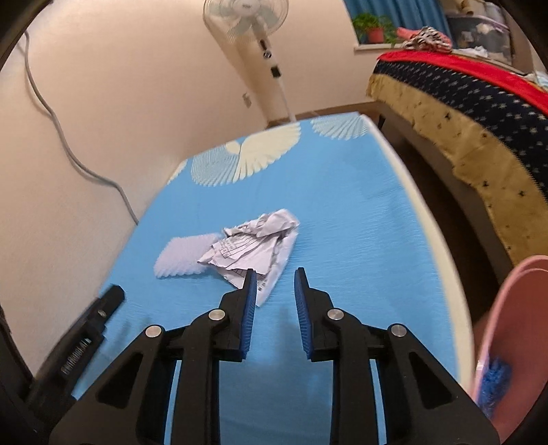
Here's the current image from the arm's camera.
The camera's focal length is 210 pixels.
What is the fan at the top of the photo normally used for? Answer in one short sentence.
It is used to move air and keep people cool.
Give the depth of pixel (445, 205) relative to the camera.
21.9 inches.
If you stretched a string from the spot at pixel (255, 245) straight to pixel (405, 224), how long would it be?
5.6 inches.
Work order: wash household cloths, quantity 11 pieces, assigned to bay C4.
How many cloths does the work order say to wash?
11 pieces
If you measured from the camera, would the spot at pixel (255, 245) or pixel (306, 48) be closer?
The spot at pixel (255, 245).
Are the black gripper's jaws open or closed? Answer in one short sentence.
The gripper's jaws are open.
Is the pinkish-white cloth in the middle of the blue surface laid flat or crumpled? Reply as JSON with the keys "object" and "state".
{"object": "pinkish-white cloth", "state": "crumpled"}
